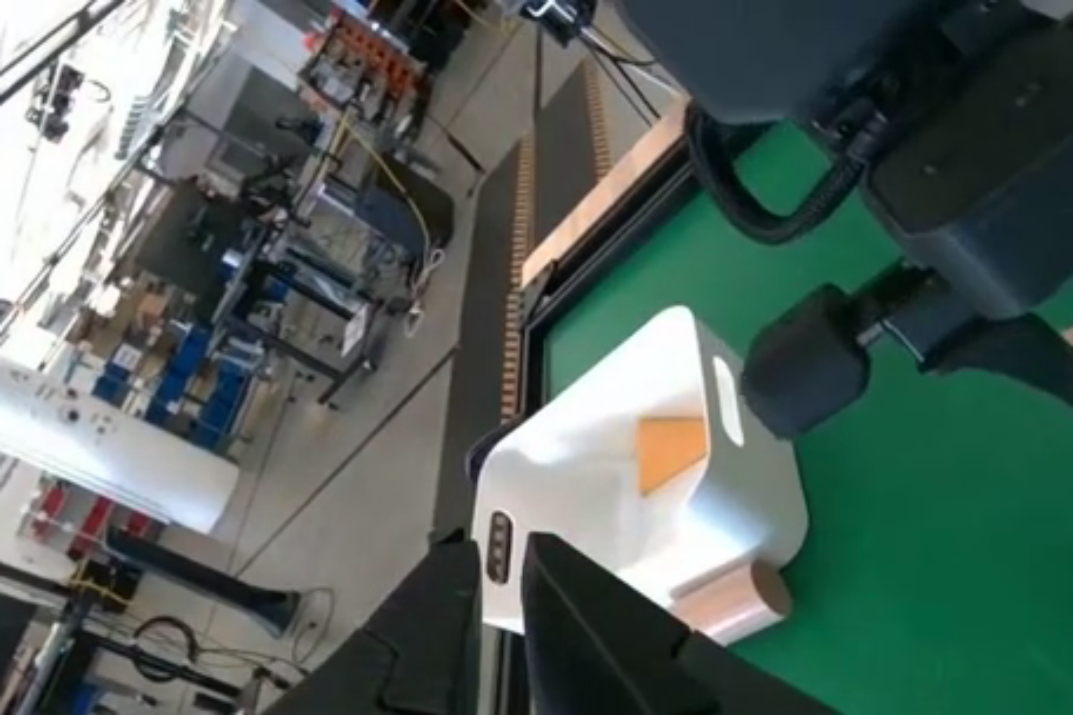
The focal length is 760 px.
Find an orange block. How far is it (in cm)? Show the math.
Pixel: (669, 436)
Edges: (671, 419), (671, 478)
Apparent size = 478 - 419 = 59 px
Actual size ≈ 4.0 cm
Distance from the camera = focal length * actual size / apparent size = 760 * 4.0 / 59 = 51.5 cm
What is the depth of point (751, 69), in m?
0.162
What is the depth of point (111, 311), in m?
4.768
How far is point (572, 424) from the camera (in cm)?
54.5
